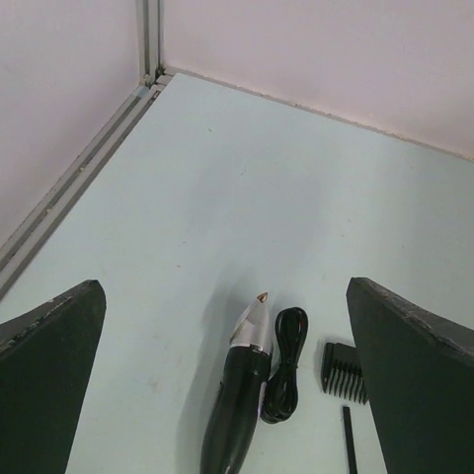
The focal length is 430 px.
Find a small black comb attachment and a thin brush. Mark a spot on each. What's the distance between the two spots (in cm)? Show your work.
Small black comb attachment: at (344, 371), depth ≈ 39.9 cm
Thin brush: at (347, 440), depth ≈ 36.9 cm
Difference in the image plane ≈ 5.2 cm
Depth difference = 39.9 − 36.9 = 3.0 cm
Straight-line distance = √(difference in the image plane² + depth difference²) = √(5.2² + 3.0²) = 6.0 cm
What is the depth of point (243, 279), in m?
0.46
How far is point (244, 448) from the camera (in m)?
0.33
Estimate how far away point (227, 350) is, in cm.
40.7
